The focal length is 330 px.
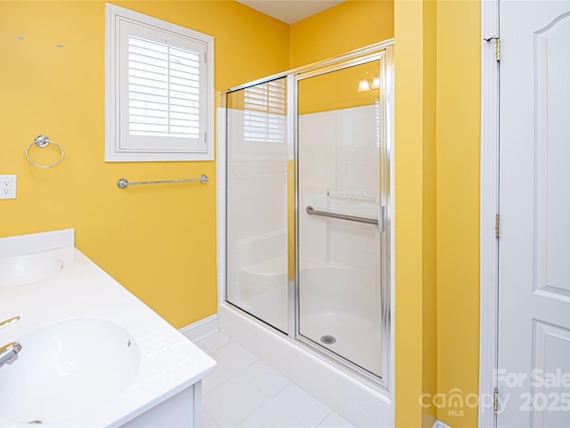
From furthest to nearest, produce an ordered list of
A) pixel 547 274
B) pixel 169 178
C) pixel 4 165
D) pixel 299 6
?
1. pixel 299 6
2. pixel 169 178
3. pixel 4 165
4. pixel 547 274

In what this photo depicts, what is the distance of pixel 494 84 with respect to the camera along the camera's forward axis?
1345mm

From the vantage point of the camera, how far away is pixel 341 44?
2626 millimetres

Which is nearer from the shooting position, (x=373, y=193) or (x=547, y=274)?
(x=547, y=274)

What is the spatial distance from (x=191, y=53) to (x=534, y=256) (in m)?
2.24

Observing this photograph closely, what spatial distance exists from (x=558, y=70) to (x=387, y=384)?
57.6 inches

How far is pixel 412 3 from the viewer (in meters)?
1.35

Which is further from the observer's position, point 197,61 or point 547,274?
point 197,61

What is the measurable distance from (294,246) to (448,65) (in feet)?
4.29

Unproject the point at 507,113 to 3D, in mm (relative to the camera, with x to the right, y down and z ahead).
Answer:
(887, -400, 1329)

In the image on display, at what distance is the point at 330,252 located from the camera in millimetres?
2453

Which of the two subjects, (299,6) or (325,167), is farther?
(299,6)

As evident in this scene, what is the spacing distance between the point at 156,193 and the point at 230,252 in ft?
2.37

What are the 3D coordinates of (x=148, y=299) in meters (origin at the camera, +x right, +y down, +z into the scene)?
(-0.91, 0.57, 2.15)

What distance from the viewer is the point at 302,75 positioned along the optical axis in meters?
1.92

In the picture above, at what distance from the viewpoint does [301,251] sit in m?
2.24

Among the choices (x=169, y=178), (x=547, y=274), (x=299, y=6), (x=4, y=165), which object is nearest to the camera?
(x=547, y=274)

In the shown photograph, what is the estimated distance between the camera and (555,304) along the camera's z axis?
1.27 meters

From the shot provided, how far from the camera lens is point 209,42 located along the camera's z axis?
231 centimetres

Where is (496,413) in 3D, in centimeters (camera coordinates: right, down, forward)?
(91, 86, 144)

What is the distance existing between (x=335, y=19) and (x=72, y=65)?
1.96m

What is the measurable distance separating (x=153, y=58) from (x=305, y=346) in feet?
6.55

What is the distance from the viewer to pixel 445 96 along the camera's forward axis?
1467 millimetres
